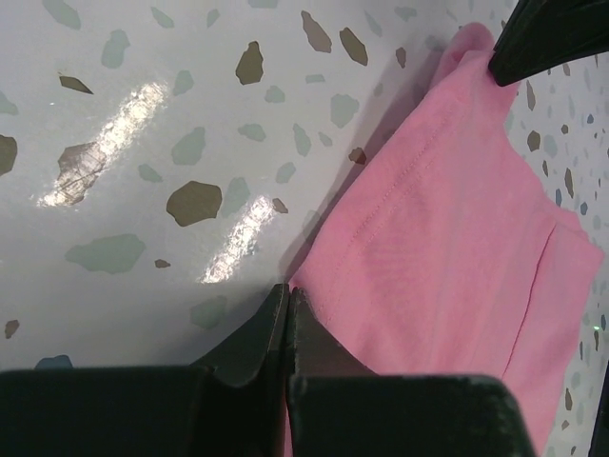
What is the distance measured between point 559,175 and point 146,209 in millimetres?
324

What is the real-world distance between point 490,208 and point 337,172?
10.0 centimetres

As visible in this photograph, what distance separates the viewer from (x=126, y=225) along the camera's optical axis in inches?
4.88

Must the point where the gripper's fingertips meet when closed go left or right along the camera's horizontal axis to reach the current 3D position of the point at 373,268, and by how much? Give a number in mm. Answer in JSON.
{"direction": "right", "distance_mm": 37}

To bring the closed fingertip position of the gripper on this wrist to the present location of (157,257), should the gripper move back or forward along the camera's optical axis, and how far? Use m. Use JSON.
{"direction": "back", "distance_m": 0.019}

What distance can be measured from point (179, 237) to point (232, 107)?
0.055 m

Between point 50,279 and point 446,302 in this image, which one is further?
point 446,302

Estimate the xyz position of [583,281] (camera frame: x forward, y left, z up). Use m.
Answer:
(0.294, -0.219, -0.040)

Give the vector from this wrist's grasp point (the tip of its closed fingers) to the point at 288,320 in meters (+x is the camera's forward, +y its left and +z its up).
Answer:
(-0.042, -0.002, -0.001)

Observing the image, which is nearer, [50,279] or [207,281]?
[50,279]

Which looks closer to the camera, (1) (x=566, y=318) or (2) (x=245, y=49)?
(2) (x=245, y=49)

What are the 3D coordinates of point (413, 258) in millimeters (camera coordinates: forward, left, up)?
(171, -47, -12)

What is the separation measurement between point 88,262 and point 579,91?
407 millimetres

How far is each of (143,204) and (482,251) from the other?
176 mm

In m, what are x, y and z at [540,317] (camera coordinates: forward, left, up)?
(0.263, -0.165, -0.062)

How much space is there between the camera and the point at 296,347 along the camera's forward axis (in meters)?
0.085

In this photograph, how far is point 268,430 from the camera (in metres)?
0.066

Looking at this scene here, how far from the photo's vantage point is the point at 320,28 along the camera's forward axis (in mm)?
171

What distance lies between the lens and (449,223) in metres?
0.182

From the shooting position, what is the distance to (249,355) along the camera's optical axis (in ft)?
0.263

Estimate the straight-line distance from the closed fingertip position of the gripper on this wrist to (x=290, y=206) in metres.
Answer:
0.037

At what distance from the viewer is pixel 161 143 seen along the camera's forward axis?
13.1 centimetres

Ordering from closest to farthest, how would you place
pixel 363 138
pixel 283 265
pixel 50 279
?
pixel 50 279, pixel 283 265, pixel 363 138

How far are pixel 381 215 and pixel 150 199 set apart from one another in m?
0.096

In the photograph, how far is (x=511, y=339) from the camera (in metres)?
0.245

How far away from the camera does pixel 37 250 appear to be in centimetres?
11.0

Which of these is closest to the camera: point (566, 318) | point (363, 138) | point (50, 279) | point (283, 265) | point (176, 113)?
point (50, 279)
